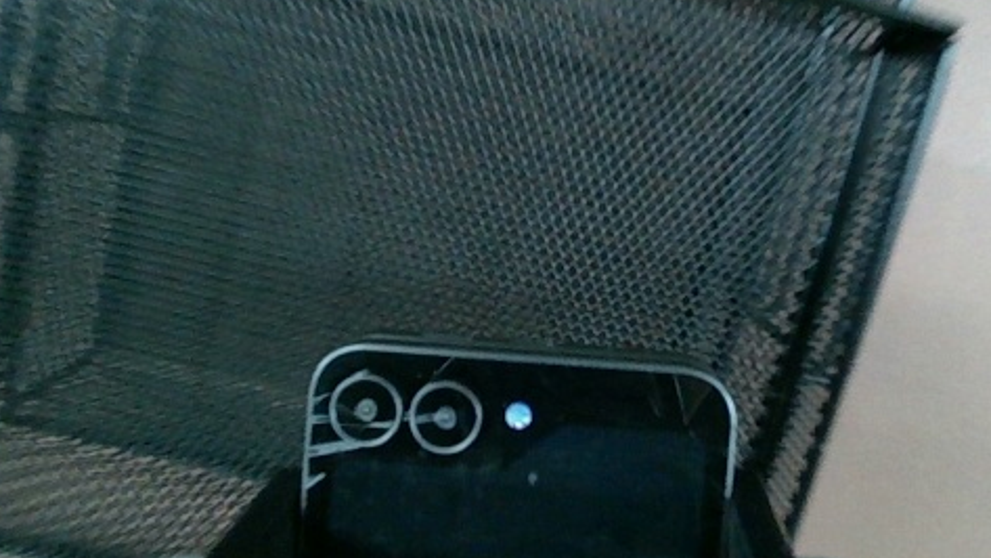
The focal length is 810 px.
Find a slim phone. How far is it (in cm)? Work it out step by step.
Position in the image: (514, 512)
Opposite edges: (302, 523), (720, 541)
Span in the image = √((720 − 302)² + (541 − 523)²) = 418 px
Real span ≈ 7.1 cm
Depth = focal length × real span / span in the image = 810 × 7.1 / 418 = 13.8 cm
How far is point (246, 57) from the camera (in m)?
0.316
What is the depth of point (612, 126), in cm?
32.5
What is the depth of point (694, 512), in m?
0.139
